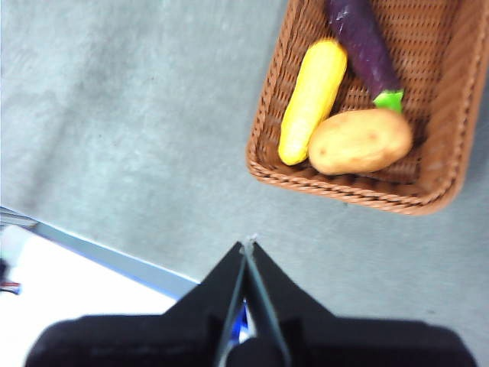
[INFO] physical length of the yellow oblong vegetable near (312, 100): 14 cm.
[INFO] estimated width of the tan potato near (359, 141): 6 cm.
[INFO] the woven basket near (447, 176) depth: 27 cm.
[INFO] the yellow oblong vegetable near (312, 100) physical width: 4 cm.
